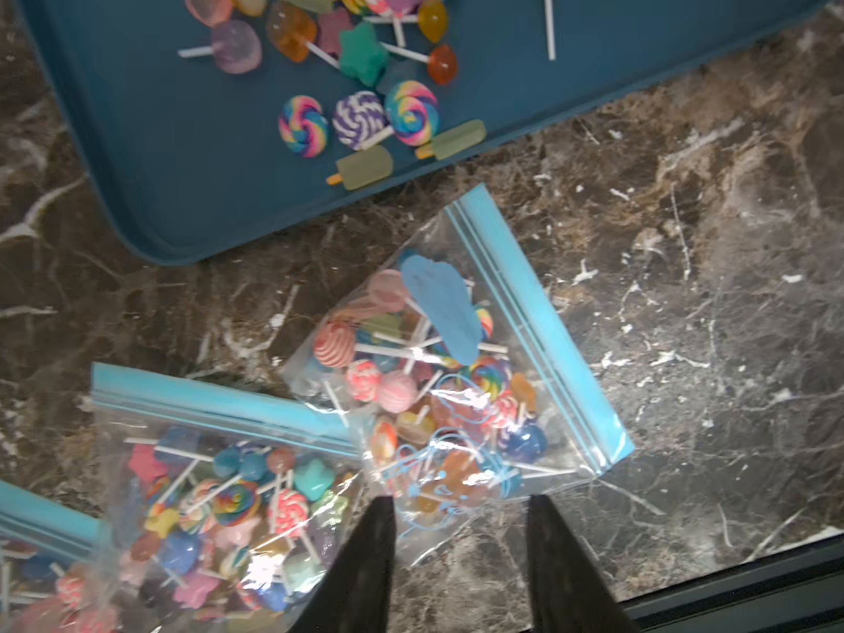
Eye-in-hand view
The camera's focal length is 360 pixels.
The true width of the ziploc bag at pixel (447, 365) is 127mm.
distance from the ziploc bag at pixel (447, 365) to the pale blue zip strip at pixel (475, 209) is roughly 78mm
